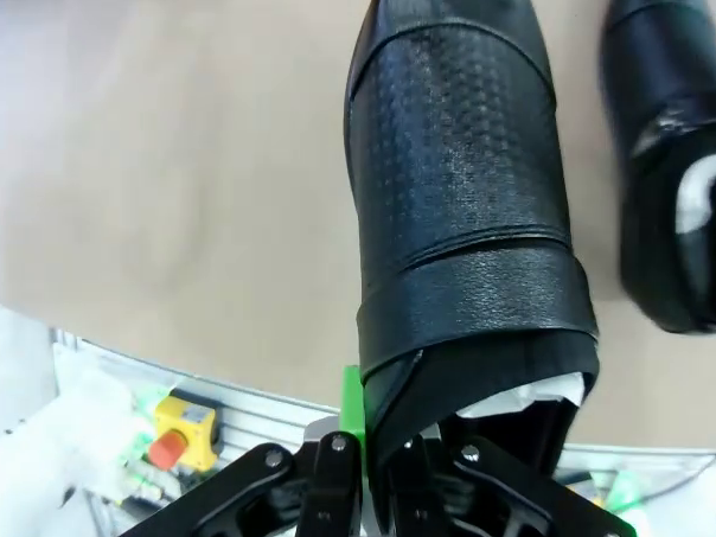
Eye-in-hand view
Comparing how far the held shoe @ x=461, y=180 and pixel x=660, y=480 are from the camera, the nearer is the held shoe @ x=461, y=180.
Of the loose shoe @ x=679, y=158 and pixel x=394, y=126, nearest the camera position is pixel x=394, y=126.
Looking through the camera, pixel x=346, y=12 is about 26.6 cm away.
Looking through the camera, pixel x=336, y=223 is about 29.8 cm away.
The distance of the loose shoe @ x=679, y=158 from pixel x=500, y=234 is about 16.3 cm.
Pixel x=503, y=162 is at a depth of 10.3 cm.
